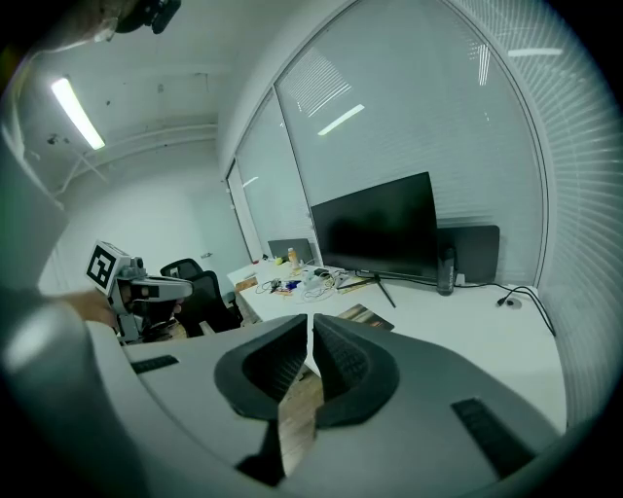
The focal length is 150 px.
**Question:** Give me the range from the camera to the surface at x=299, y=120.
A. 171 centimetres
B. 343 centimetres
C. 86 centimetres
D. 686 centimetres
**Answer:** C

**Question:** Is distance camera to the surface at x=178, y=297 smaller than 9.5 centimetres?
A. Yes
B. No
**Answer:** B

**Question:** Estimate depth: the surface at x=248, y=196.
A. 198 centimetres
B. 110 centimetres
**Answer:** A

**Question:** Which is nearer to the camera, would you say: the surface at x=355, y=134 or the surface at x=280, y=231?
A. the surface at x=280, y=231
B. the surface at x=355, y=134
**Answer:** B

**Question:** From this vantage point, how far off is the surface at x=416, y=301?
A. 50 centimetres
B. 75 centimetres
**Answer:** A

